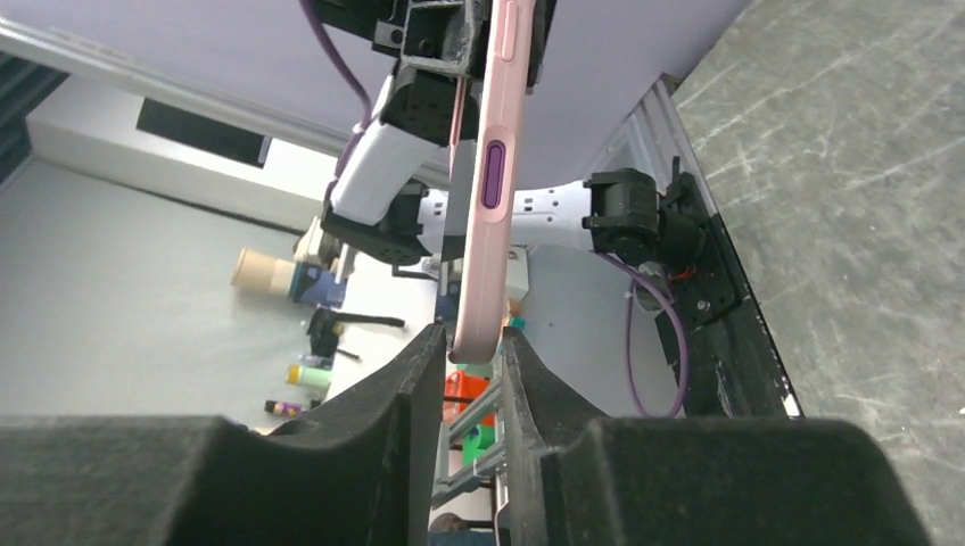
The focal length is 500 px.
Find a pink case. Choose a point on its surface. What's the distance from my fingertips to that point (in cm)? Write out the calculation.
Where the fingertips would meet: pixel (472, 333), depth ≈ 14.9 cm
Pink case: pixel (511, 34), depth ≈ 14.0 cm
Ahead = object depth - fingertip depth = 14.0 - 14.9 = -0.9 cm
Right of the fingertips ≈ 1.1 cm
Down from the fingertips ≈ -8.6 cm
Total distance = √(ahead² + right² + down²) = √((-0.9)² + 1.1² + (-8.6)²) = 8.7 cm
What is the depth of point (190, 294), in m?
2.848
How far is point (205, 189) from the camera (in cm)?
316.8
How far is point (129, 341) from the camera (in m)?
2.563
